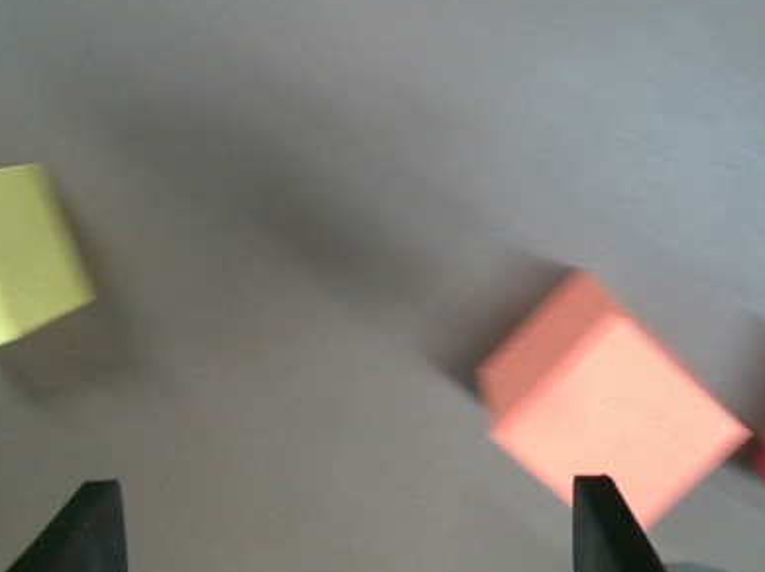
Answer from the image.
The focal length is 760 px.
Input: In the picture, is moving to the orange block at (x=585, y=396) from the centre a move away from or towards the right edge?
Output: towards
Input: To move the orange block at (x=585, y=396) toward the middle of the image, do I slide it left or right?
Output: left
